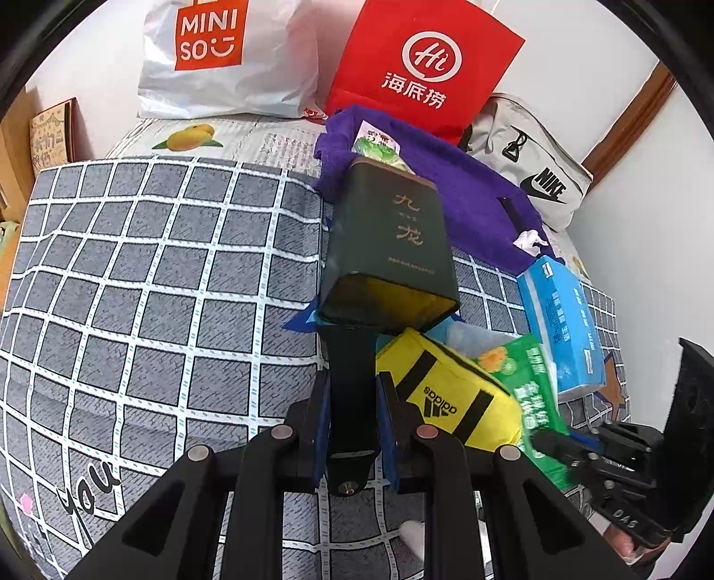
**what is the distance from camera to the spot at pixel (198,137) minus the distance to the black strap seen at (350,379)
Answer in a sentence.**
In this image, the spot at pixel (198,137) is behind the black strap seen at (350,379) by roughly 11.8 centimetres.

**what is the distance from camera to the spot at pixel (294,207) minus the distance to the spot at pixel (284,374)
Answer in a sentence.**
In this image, the spot at pixel (294,207) is behind the spot at pixel (284,374) by roughly 5.4 centimetres.

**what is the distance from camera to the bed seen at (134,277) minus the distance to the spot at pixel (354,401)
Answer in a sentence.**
In this image, the bed seen at (134,277) is behind the spot at pixel (354,401) by roughly 3.5 centimetres.

